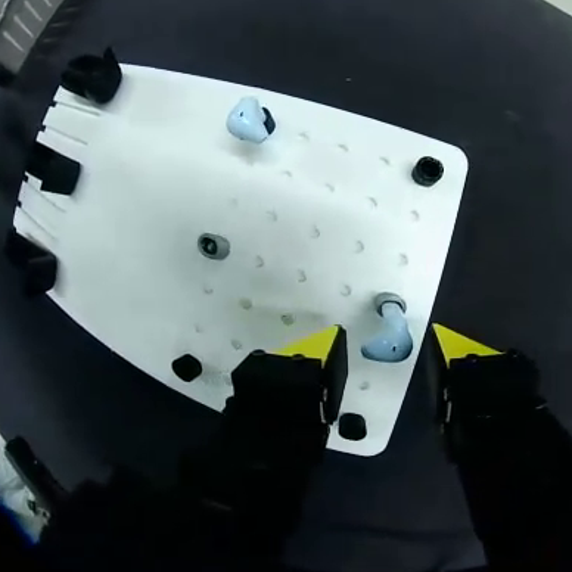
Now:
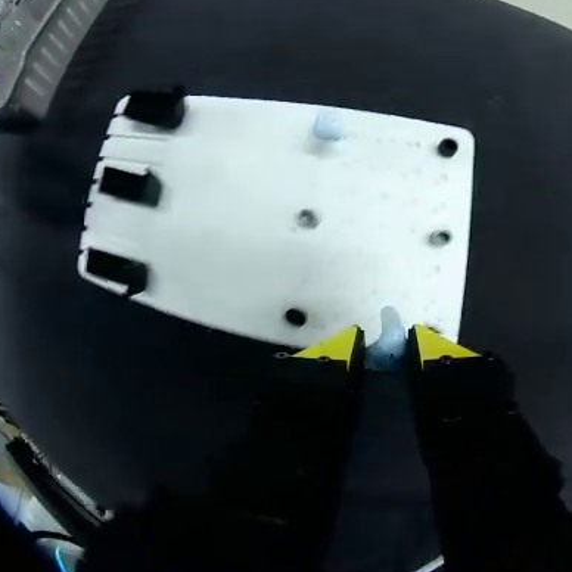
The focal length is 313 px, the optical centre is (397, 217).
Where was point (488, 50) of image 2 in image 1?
[508, 50]
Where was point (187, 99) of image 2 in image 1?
[124, 68]
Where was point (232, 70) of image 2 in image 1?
[184, 36]
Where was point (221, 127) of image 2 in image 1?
[152, 107]
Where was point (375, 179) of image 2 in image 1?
[317, 201]
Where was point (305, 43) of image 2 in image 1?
[275, 11]
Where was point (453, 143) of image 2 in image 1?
[436, 166]
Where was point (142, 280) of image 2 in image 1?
[52, 277]
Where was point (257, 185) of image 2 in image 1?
[171, 186]
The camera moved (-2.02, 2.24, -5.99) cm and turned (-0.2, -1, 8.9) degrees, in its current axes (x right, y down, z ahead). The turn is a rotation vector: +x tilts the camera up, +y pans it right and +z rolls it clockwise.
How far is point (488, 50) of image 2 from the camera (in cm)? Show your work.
In image 1: (508, 50)
Lens distortion: too large to triangulate
Estimated depth: about 23.9 cm
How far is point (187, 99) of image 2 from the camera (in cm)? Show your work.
In image 1: (124, 68)
Lens distortion: too large to triangulate
Estimated depth: about 18.7 cm
